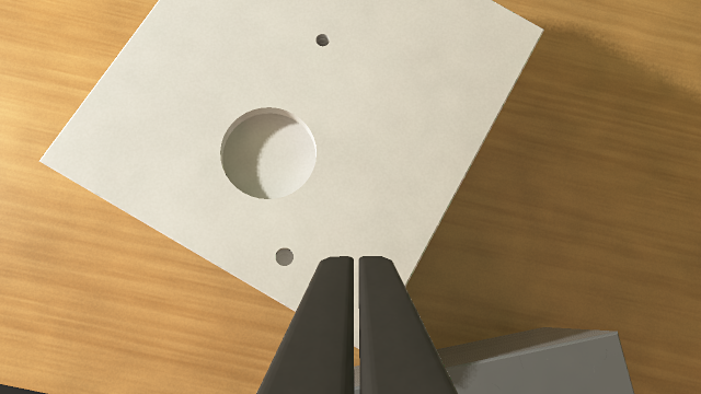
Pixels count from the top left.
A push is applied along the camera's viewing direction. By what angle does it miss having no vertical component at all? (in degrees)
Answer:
Around 77 degrees
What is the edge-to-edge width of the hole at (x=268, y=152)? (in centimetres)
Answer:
Around 3 centimetres
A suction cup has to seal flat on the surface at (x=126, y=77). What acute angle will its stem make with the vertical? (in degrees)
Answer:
Around 0 degrees
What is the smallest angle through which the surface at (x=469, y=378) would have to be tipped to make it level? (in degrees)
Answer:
Around 0 degrees
